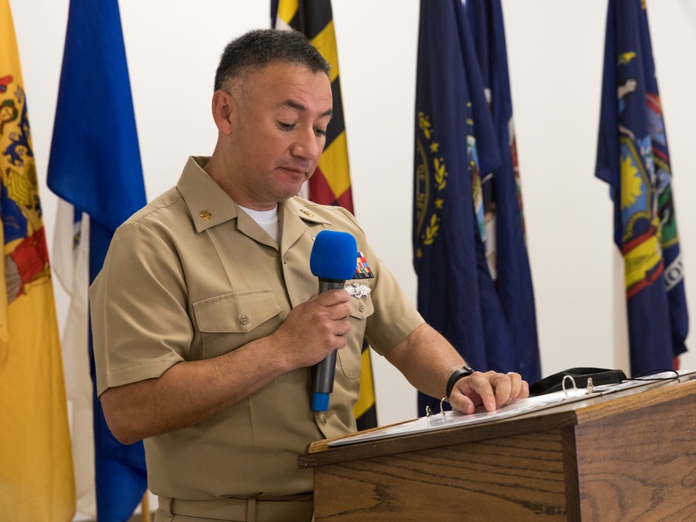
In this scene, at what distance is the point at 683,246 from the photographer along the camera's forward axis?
4.64 meters

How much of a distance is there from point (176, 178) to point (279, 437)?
2.33m

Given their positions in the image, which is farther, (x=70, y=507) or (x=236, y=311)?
(x=70, y=507)

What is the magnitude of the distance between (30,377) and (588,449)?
207 centimetres

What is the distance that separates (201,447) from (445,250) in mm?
1689

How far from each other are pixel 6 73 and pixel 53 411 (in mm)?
1128

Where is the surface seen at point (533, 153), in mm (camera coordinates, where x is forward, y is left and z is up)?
(4637, -1076, 622)

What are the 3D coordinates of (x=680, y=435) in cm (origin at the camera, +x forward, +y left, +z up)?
(126, -53, -28)

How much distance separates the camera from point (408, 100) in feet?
13.8

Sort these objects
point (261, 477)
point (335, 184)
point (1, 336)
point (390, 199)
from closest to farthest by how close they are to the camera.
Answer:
point (261, 477) → point (1, 336) → point (335, 184) → point (390, 199)

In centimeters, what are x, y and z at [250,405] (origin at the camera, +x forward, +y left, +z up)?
(158, 19, -28)

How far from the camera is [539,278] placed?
180 inches

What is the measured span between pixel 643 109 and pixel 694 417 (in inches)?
96.3

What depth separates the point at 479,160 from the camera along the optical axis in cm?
319

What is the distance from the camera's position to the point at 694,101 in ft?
15.2

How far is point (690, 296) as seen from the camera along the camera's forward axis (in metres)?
4.62

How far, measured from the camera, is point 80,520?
3.42 m

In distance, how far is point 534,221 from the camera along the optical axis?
181 inches

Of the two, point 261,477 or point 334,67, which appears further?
point 334,67

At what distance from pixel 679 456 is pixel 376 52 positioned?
323 centimetres

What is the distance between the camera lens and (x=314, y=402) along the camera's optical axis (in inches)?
61.7

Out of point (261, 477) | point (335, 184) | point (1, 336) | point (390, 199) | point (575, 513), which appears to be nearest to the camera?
point (575, 513)

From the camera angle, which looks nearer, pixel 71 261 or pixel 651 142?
pixel 71 261
